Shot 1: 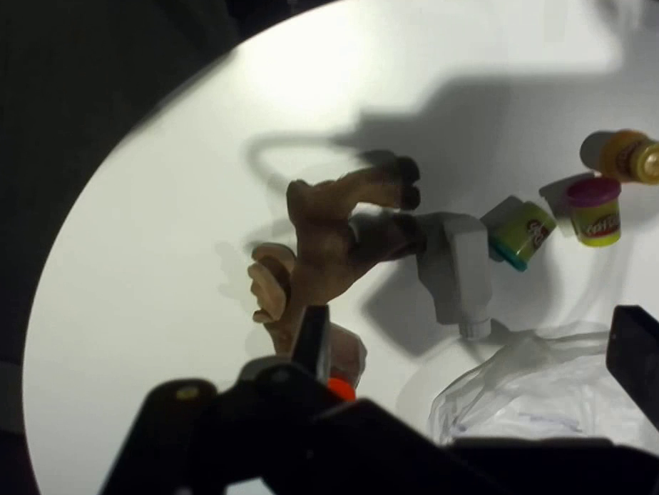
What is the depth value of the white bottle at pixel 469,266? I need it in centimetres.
~47.4 centimetres
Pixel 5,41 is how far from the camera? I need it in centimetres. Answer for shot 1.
~119.4 centimetres
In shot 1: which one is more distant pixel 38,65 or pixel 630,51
Pixel 38,65
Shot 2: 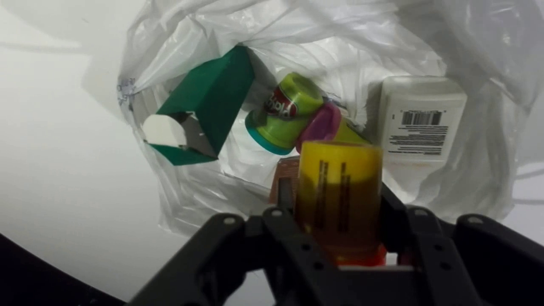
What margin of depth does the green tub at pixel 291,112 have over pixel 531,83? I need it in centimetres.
~5.8 centimetres
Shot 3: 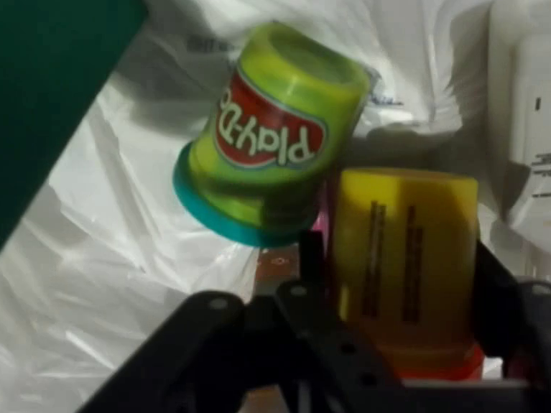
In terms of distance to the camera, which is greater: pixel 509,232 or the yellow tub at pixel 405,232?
Pixel 509,232
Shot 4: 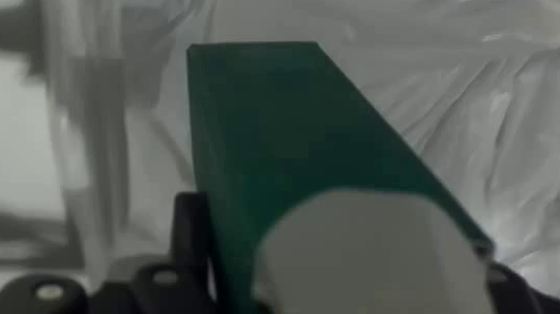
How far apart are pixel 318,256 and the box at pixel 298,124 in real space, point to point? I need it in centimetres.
~4.8 centimetres
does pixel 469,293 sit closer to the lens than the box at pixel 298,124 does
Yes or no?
Yes
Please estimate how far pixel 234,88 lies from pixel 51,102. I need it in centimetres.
~11.6 centimetres
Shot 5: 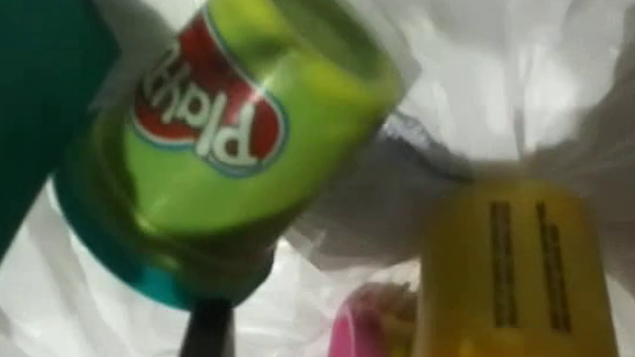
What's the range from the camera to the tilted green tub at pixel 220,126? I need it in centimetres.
~14.8 centimetres
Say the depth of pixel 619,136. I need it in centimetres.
~17.7 centimetres
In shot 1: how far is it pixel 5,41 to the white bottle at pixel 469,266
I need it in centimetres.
~118.8 centimetres
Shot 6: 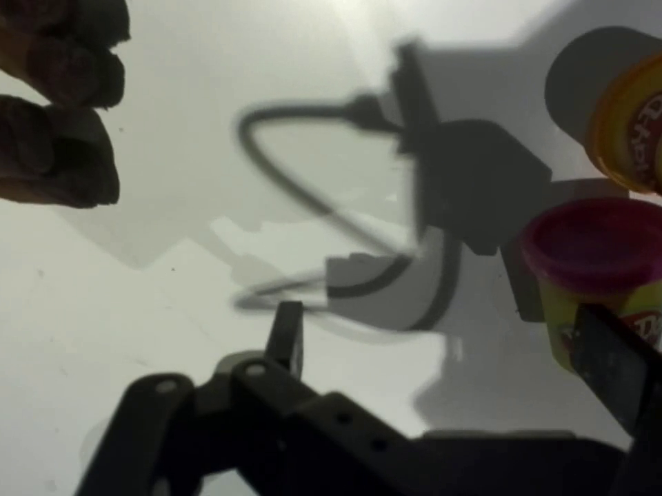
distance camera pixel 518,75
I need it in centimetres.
~18.0 centimetres
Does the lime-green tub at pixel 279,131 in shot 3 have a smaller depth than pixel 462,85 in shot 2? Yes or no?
Yes
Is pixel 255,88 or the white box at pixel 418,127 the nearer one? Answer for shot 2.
The white box at pixel 418,127
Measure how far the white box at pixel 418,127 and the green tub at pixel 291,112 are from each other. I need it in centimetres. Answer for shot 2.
~10.0 centimetres
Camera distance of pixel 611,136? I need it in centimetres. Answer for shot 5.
~17.7 centimetres
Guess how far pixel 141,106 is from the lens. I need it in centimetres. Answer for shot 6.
~21.2 centimetres
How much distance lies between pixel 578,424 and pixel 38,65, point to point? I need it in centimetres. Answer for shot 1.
~126.5 centimetres
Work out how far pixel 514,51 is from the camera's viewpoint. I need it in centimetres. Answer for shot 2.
~17.2 centimetres
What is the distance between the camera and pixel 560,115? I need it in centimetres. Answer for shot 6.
~18.3 centimetres
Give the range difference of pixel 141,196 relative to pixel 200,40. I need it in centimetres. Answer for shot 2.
~21.2 centimetres
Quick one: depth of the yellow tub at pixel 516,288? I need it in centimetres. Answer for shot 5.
~16.8 centimetres
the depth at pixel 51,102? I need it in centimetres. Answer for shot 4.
~26.8 centimetres
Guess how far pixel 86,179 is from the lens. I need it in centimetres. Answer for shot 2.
~42.1 centimetres
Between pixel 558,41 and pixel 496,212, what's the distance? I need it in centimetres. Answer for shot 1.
~16.4 centimetres
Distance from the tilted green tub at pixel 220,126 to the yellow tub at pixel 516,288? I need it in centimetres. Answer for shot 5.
~6.7 centimetres
